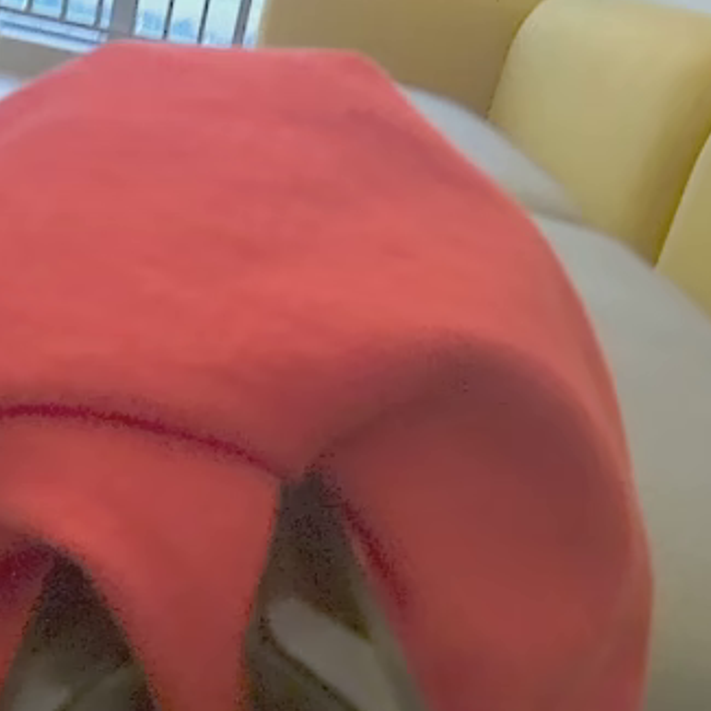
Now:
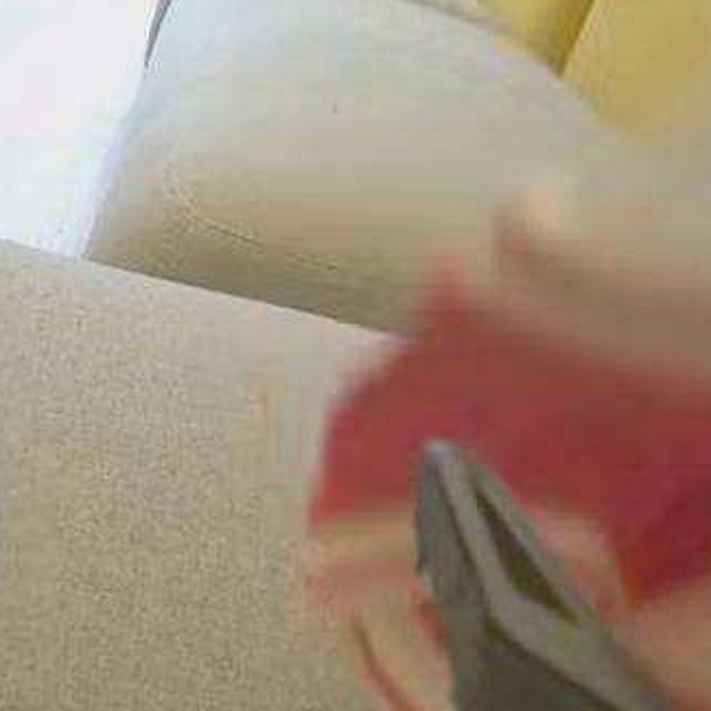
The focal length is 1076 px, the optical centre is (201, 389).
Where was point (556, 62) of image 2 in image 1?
[654, 255]
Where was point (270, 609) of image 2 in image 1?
out of view
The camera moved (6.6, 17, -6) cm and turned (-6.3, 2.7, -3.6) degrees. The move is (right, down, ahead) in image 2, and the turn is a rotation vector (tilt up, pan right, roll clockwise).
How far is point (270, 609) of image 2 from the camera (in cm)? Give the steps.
In image 1: out of view, so can't triangulate
Estimated depth ≈ 30.4 cm
